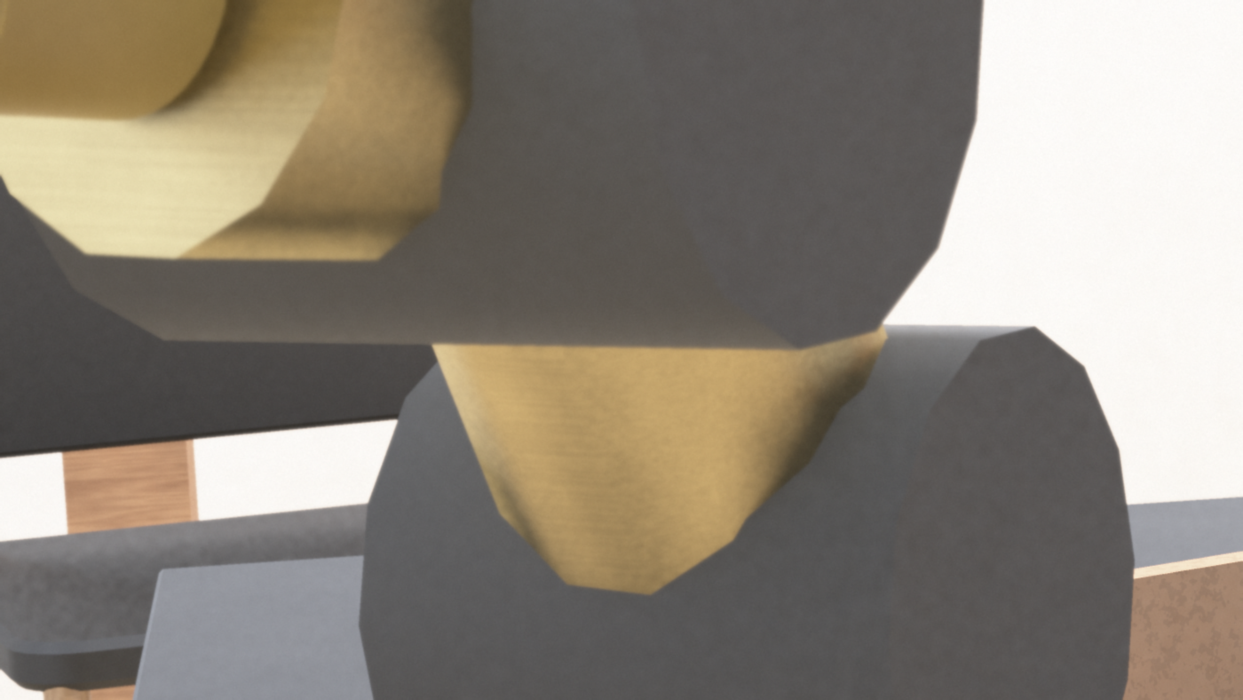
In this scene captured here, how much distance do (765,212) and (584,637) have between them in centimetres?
18.9

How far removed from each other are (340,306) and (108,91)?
0.231 feet

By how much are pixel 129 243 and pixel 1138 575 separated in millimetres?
661

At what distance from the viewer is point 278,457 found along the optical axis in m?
3.947

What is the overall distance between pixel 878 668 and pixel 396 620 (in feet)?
0.331

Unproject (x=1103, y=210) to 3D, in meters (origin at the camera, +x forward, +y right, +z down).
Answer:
(4.207, 0.509, -0.148)

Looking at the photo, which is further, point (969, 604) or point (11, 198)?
point (11, 198)

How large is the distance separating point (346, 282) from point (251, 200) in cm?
4.7

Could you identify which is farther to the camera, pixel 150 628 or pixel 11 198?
pixel 11 198

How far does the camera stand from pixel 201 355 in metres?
2.749

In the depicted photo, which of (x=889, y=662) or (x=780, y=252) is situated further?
(x=889, y=662)

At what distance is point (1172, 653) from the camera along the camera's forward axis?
3.805 feet

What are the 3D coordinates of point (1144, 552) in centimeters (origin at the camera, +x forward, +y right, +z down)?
(162.3, 21.3, 8.3)

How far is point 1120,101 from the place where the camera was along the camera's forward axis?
4202 millimetres

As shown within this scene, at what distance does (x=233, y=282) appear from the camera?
22.71 inches

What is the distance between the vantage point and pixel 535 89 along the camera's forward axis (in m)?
0.527

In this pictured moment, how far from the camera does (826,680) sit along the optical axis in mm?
695

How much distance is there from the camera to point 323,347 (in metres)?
2.777

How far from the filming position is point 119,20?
0.507 meters

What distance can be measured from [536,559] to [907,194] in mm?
167

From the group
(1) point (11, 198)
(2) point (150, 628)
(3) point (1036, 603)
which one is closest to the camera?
(3) point (1036, 603)

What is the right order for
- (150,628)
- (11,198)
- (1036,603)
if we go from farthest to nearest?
(11,198), (150,628), (1036,603)

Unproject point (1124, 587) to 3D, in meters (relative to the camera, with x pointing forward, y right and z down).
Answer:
(0.770, 0.097, 0.046)
